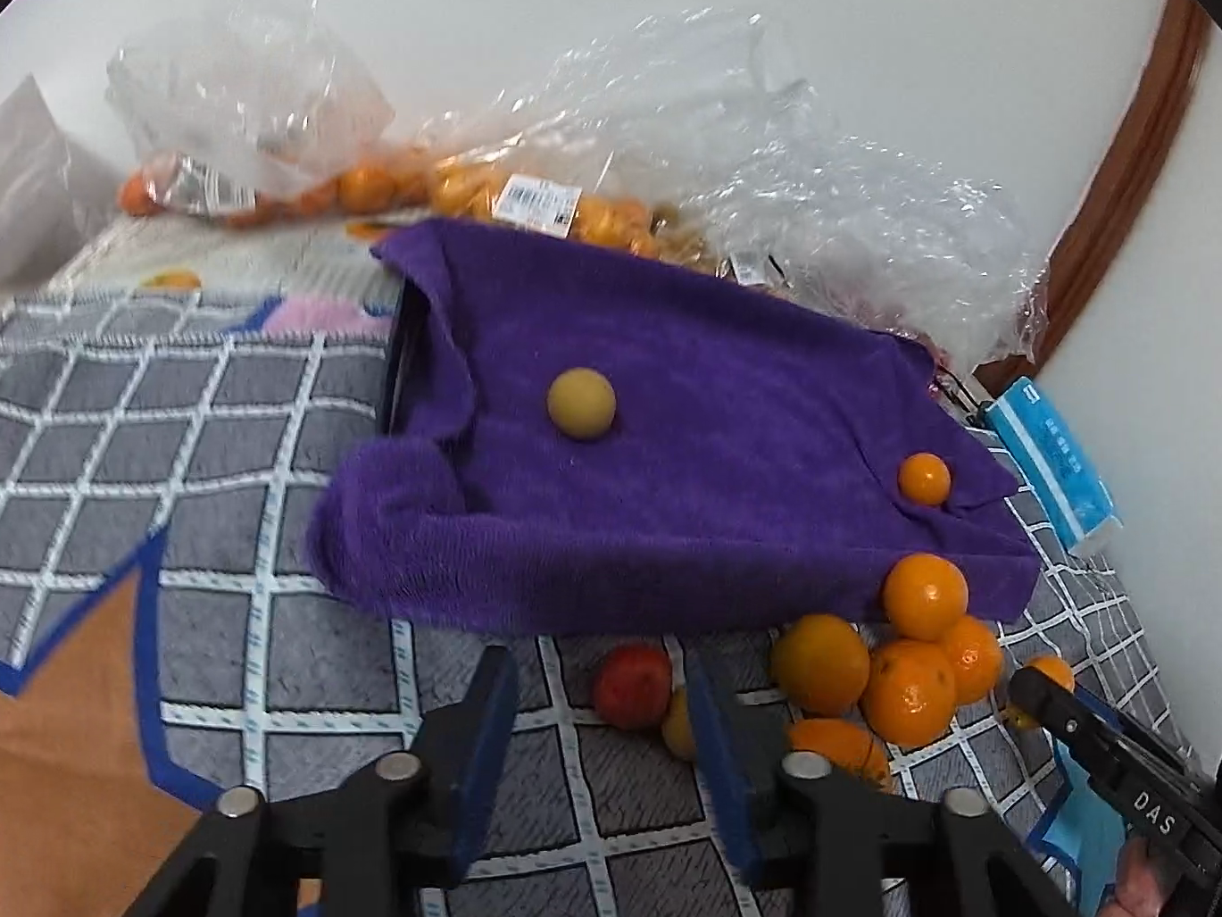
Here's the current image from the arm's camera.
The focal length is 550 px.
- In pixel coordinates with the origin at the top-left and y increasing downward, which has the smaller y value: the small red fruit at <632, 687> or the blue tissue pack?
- the blue tissue pack
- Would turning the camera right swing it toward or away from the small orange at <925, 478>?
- toward
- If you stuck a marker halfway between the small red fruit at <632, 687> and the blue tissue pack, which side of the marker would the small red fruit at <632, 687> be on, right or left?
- left
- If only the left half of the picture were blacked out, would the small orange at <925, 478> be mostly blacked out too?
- no
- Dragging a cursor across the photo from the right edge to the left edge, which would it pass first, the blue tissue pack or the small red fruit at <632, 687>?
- the blue tissue pack
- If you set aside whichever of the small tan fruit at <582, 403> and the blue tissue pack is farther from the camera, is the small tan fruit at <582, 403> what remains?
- yes
